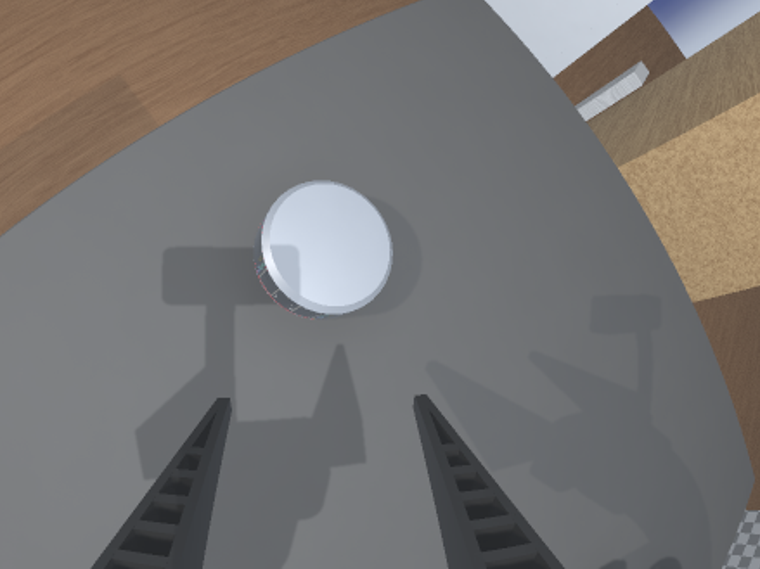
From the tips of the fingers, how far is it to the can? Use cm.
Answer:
13.3
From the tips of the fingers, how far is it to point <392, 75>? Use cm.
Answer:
31.0
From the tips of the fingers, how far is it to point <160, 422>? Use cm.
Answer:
14.7
